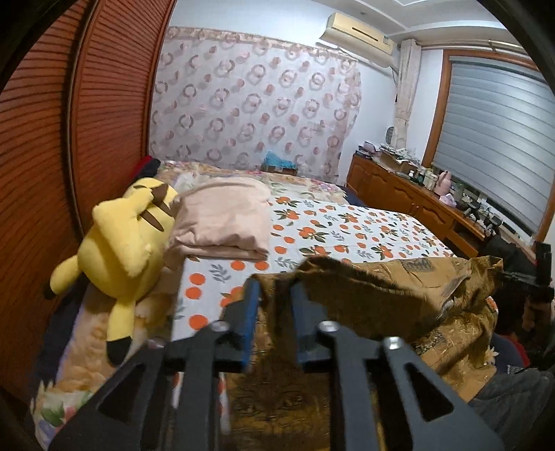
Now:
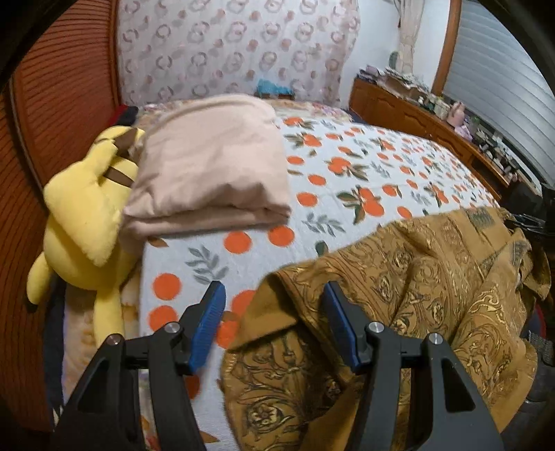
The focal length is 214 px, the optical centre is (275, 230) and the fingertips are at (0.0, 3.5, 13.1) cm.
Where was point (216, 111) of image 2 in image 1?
[231, 189]
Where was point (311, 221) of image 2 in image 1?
[280, 261]
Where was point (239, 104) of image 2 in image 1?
[246, 186]
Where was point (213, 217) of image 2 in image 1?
[225, 251]
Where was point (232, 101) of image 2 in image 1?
[241, 183]
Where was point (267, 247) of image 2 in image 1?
[253, 269]
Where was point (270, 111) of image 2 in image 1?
[267, 191]
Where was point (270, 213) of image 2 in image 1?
[257, 253]
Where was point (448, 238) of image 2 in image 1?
[377, 276]
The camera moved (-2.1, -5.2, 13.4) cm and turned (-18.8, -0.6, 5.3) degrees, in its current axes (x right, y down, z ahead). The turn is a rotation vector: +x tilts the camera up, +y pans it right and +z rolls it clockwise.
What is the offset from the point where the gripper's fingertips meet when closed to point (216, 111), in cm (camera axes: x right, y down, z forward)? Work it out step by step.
Same point in image 1: (231, 189)
Lens distortion: too large to triangulate
Estimated depth ≈ 22.6 cm
Right of the camera ≈ -7.1 cm
Down from the camera ≈ -14.5 cm
From the fingertips = (right, down, depth) - fingertips = (-7.1, -14.5, 22.6) - (0.0, 3.5, 13.1) = (-7.1, -18.0, 9.5) cm
Between the fingers? no
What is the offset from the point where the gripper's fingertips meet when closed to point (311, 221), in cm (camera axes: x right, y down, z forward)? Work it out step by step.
Same point in image 1: (280, 261)
Lens distortion: small
With the camera's turn undone = (280, 261) rotated by (18.8, 0.6, -5.3) degrees = (282, 190)
Parallax in y = 190 - 221 = -31 px
Pixels from centre = 190 - 230 = -40 px
Depth = (focal length · move down - pixels from centre · move ahead) / parallax = (214 · (-5.2) - (-40) · 13.4) / (-31) = (-1112.8 - (-536)) / (-31) = -576.8 / (-31) = 18.6 cm
Right of the camera = (x - centre x) · depth / focal length = (311 - 275) · 18.6 / 214 = 3.1 cm
Down from the camera = (y - centre y) · depth / focal length = (221 - 230) · 18.6 / 214 = -0.8 cm
From the fingertips = (right, down, depth) - fingertips = (3.1, -0.8, 18.6) - (0.0, 3.5, 13.1) = (3.1, -4.3, 5.5) cm
Between the fingers? no
